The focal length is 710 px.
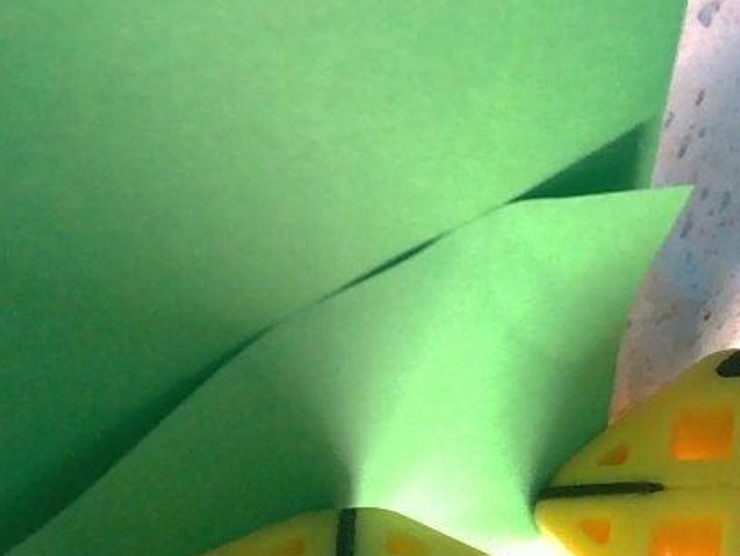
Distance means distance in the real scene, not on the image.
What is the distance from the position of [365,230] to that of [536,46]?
0.085 ft

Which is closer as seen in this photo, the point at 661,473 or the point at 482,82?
the point at 482,82

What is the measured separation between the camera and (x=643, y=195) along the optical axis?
9.7 centimetres

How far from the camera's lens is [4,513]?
6.3 centimetres

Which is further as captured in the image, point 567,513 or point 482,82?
point 567,513

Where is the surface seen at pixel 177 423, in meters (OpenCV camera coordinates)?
(-0.019, 0.015, 0.069)

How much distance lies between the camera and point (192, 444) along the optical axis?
72 mm

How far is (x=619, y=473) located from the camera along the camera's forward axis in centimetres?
11.5

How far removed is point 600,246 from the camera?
0.097m

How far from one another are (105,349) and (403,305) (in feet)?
0.110

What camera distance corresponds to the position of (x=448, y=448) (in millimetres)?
100

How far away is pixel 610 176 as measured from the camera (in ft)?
0.302

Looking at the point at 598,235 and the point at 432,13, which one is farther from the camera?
the point at 598,235

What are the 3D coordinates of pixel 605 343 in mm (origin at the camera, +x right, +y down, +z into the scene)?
(37, 10, 111)

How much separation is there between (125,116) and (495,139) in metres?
0.040

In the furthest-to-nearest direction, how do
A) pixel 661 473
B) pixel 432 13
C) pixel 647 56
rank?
pixel 661 473 > pixel 647 56 > pixel 432 13

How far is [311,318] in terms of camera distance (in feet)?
0.242

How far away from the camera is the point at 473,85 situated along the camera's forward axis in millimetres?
71

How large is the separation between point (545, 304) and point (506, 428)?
0.021 meters

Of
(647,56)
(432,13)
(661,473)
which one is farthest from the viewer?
(661,473)

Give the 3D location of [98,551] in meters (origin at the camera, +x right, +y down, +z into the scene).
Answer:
(-0.028, 0.028, 0.071)
